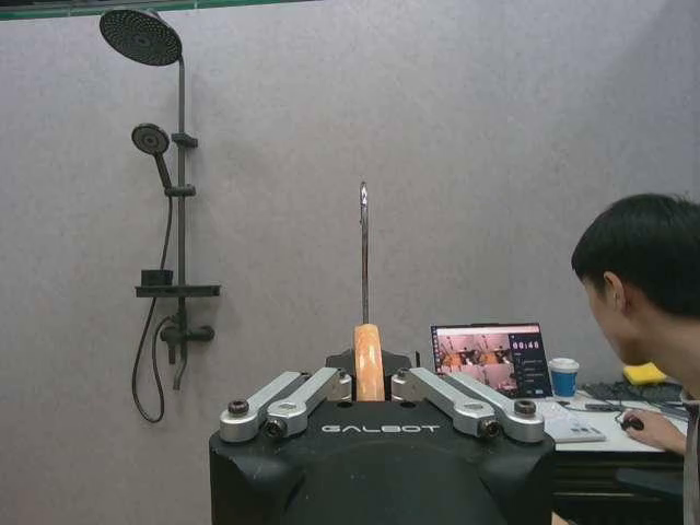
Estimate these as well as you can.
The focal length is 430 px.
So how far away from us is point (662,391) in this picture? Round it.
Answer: approximately 137 centimeters
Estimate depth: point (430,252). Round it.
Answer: approximately 153 centimeters
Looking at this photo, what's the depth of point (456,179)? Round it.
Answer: approximately 153 centimeters
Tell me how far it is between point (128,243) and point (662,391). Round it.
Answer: approximately 193 centimeters
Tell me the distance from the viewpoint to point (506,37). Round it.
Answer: approximately 152 centimeters
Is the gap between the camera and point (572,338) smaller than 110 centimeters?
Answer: no
